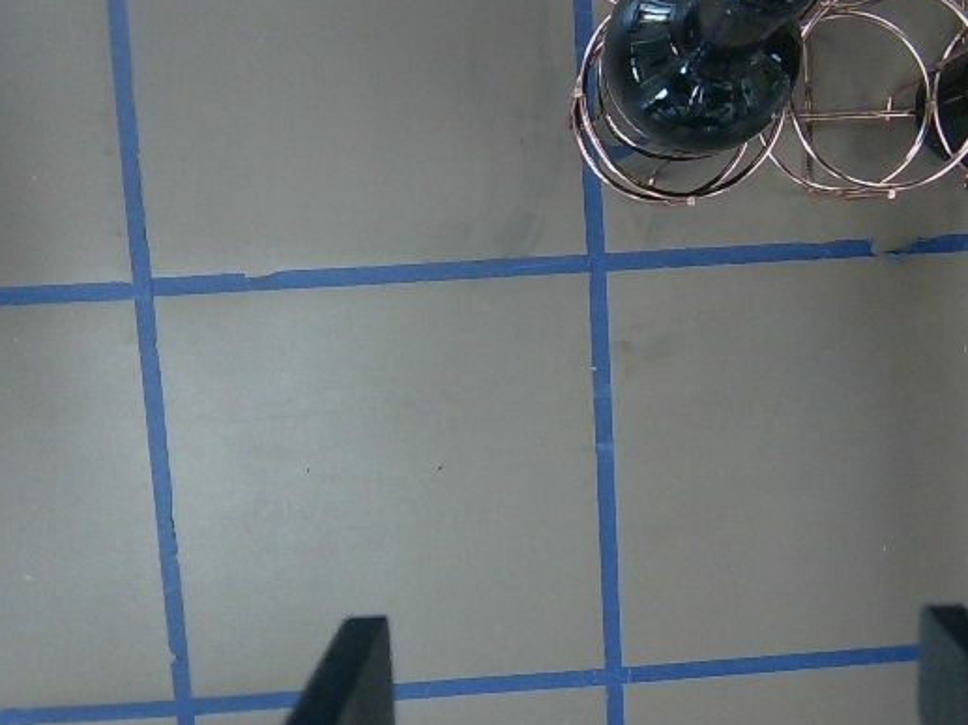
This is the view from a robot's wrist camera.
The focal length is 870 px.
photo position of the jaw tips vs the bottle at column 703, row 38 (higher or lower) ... lower
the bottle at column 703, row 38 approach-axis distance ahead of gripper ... 13 cm
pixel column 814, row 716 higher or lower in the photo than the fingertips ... lower
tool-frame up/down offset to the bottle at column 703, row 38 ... 13 cm up
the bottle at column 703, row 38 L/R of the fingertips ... right
